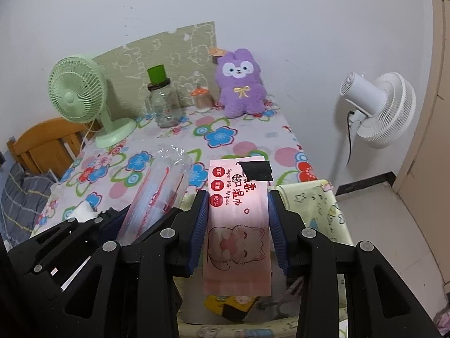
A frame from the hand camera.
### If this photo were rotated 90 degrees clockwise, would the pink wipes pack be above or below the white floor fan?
Above.

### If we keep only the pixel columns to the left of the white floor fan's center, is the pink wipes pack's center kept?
Yes.

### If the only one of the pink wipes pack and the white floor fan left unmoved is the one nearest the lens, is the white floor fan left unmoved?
No.

